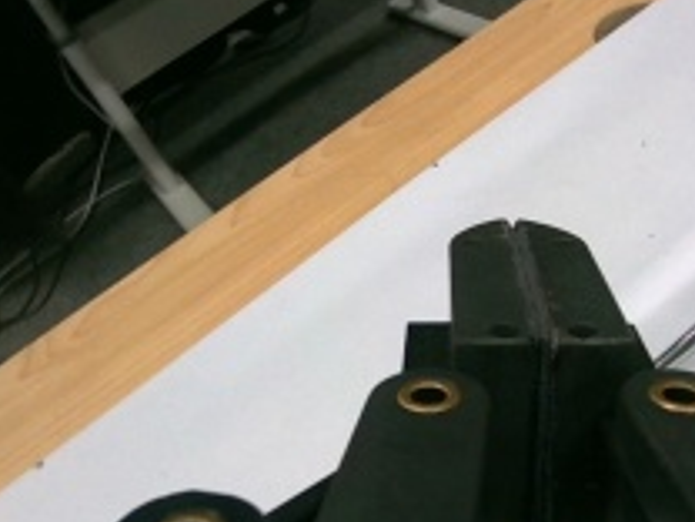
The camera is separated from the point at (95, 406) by 13 in.
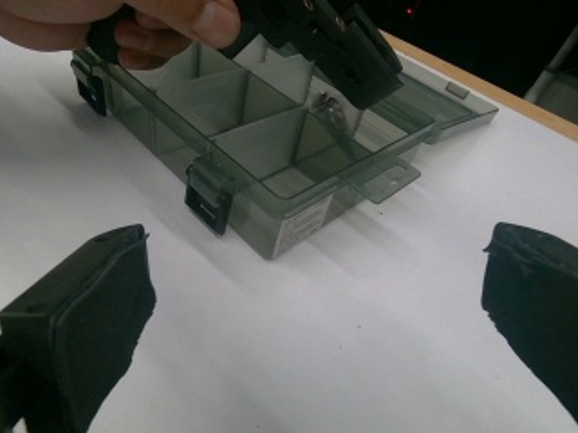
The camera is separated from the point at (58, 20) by 7 in.
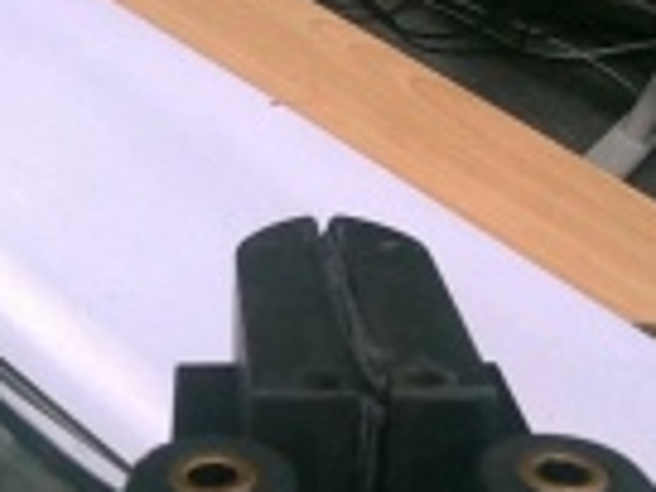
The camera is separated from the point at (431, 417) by 3 in.
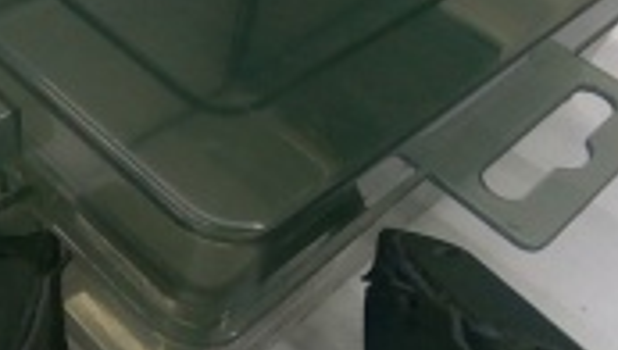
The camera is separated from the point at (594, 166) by 5 in.
